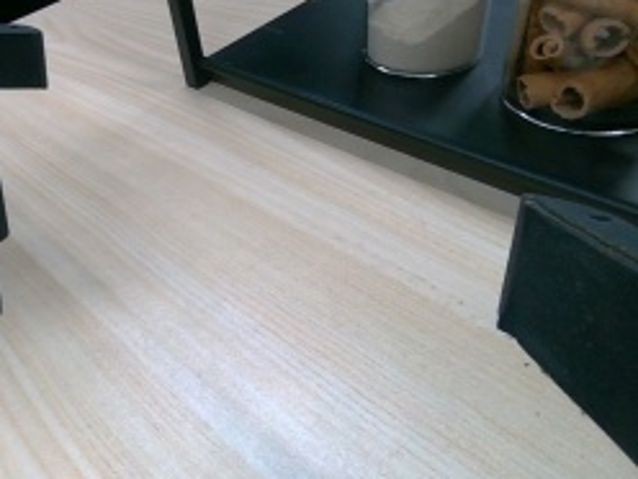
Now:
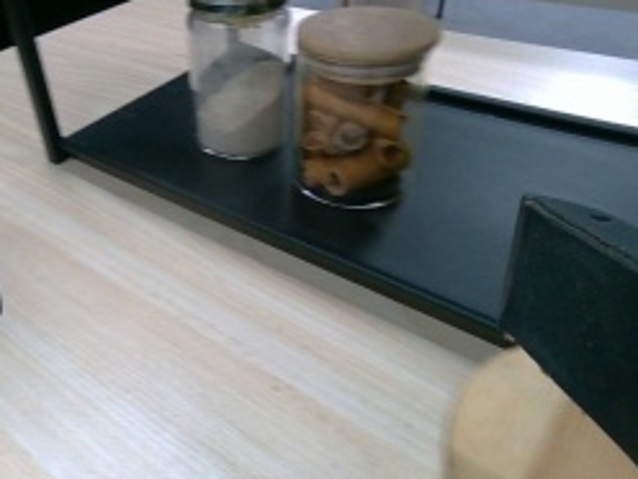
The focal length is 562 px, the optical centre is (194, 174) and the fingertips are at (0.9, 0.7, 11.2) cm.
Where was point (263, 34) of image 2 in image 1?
out of view
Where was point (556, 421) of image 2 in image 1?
out of view
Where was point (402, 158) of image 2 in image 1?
out of view
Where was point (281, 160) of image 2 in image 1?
[478, 79]
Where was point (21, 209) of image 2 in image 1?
[163, 138]
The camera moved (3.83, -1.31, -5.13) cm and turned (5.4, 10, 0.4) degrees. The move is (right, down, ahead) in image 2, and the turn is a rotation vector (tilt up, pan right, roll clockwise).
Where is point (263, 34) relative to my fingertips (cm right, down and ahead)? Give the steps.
Same point in image 1: out of view, so can't triangulate
Estimated depth: about 33.6 cm
Right of the camera = (x - centre x) * depth / focal length = (263 - 194) * 33.6 / 562 = 4.1 cm
Down from the camera = (y - centre y) * depth / focal length = (34 - 174) * 33.6 / 562 = -8.4 cm
From the fingertips = (right, down, depth) - fingertips = (4.1, -8.4, 33.6) - (0.9, 0.7, 11.2) = (3.2, -9.1, 22.4) cm
Between the fingers? no
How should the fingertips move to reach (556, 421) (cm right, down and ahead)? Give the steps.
Same point in image 1: out of view, so can't triangulate
Estimated depth: about 12.4 cm
Right of the camera = (x - centre x) * depth / focal length = (556 - 194) * 12.4 / 562 = 8.0 cm
Down from the camera = (y - centre y) * depth / focal length = (421 - 174) * 12.4 / 562 = 5.4 cm
From the fingertips = (right, down, depth) - fingertips = (8.0, 5.4, 12.4) - (0.9, 0.7, 11.2) = (7.1, 4.7, 1.2) cm
Between the fingers? no
